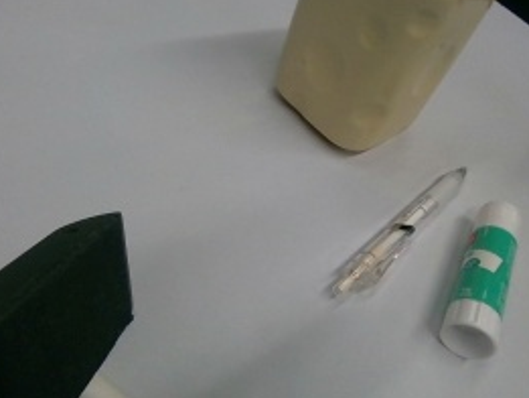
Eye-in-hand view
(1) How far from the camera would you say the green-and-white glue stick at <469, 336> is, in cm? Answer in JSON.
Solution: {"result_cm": 20.0}
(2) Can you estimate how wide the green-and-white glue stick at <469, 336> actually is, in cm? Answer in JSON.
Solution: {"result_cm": 2.3}
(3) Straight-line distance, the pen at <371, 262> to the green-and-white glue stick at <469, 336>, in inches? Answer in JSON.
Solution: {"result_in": 2.2}
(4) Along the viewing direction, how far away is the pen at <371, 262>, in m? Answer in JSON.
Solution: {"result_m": 0.220}
